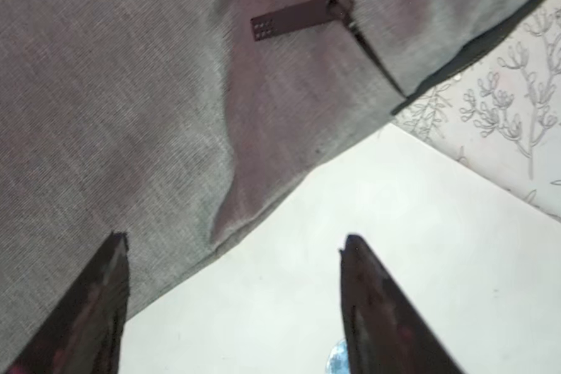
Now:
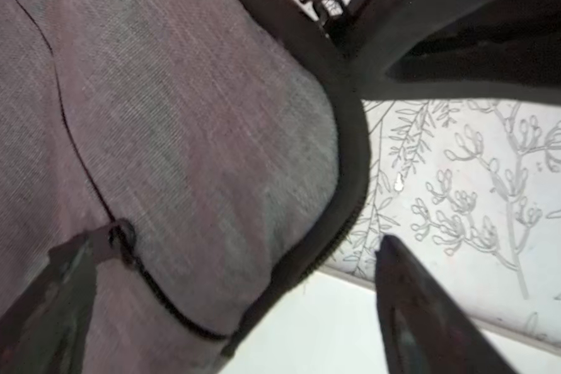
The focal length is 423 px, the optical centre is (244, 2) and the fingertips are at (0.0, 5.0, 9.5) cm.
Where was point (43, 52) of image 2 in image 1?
out of view
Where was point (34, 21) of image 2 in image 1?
out of view
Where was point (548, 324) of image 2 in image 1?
[541, 200]
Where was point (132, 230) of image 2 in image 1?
[351, 1]
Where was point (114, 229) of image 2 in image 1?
[332, 0]
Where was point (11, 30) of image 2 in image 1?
out of view
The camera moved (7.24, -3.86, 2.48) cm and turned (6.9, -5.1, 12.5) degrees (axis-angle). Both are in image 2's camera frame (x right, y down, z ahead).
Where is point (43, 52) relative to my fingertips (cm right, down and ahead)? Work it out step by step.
Match in image 1: out of view, so can't triangulate
Depth ≈ 13.2 cm
Right of the camera ≈ -6.3 cm
Down from the camera ≈ 1.4 cm
Offset = (right, down, depth) − fingertips = (-6.3, 1.4, 13.2) − (0.0, 5.0, 9.5) = (-6.3, -3.6, 3.7) cm
Between the fingers? no
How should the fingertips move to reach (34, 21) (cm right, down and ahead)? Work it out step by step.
Match in image 1: out of view, so can't triangulate
Depth ≈ 13.6 cm
Right of the camera = (x − centre x) × depth / focal length = (34 − 244) × 13.6 / 423 = -6.8 cm
Down from the camera = (y − centre y) × depth / focal length = (21 − 2) × 13.6 / 423 = 0.6 cm
Offset = (right, down, depth) − fingertips = (-6.8, 0.6, 13.6) − (0.0, 5.0, 9.5) = (-6.8, -4.4, 4.1) cm
Between the fingers? no
